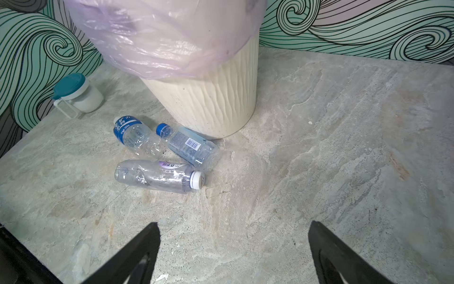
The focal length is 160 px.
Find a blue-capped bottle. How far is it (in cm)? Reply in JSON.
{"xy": [196, 149], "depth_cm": 31.6}
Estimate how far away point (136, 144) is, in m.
0.354
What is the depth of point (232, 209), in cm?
30.8
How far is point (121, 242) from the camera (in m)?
0.308
